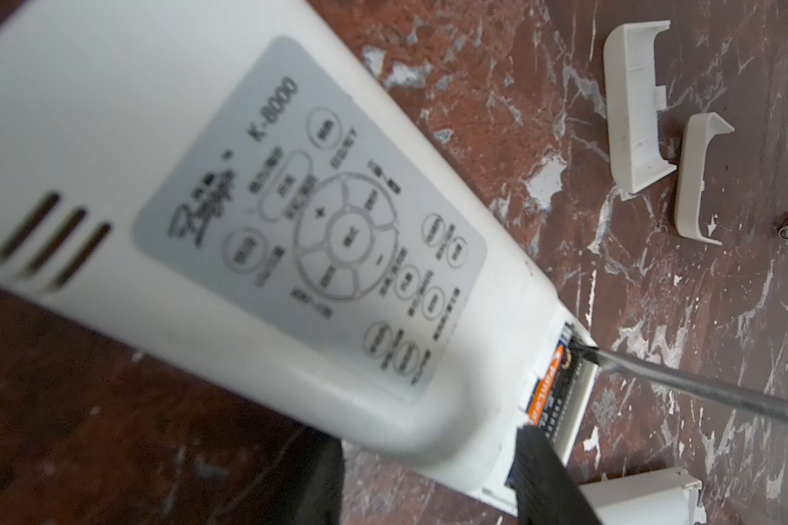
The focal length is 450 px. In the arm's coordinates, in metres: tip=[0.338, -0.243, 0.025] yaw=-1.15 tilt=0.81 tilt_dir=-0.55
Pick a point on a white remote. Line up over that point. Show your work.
White remote: at (180, 184)
Going straight down, the gripper lands at: (425, 456)
Gap right in the picture: about -0.046 m
Gap up in the picture: about 0.054 m
Picture right, in the arm's axes = (cos(yaw), sin(yaw)) = (cos(-1.15), sin(-1.15)) = (0.408, -0.913)
Picture up, in the arm's axes = (-sin(yaw), cos(yaw)) = (0.913, 0.408)
Move = gap right * picture right + gap up * picture up = -0.046 * (0.408, -0.913) + 0.054 * (0.913, 0.408) = (0.031, 0.064) m
New position = tip + move = (0.338, -0.243) + (0.031, 0.064) = (0.369, -0.179) m
Distance to move = sqrt(0.031^2 + 0.064^2) = 0.071 m
Lined up to begin with (within 0.02 m)? 0.071 >= 0.02, so no
